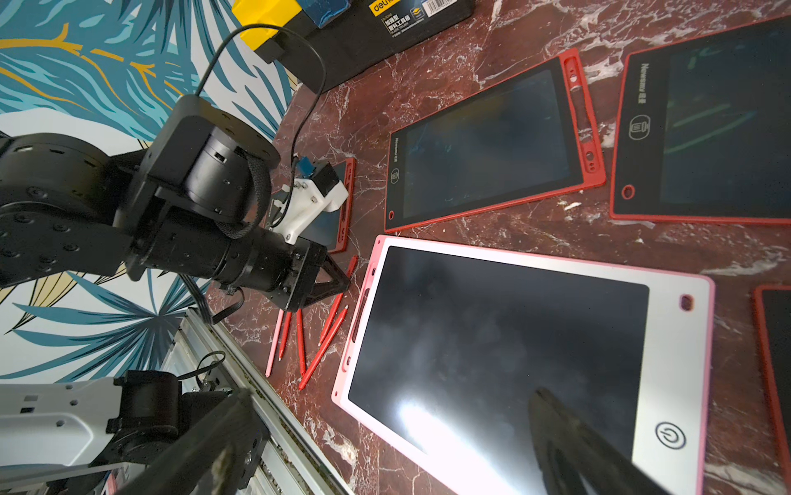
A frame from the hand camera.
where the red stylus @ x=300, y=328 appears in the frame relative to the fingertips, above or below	above
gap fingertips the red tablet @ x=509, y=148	26.4 centimeters
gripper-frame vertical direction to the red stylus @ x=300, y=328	down
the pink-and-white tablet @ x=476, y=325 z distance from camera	24.9 centimeters
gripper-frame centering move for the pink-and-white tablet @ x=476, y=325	right: 7.7 centimeters, then down: 8.5 centimeters
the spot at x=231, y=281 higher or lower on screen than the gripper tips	higher
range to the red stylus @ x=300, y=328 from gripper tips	32.0 centimeters
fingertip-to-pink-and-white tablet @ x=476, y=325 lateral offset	right: 7.7 centimeters
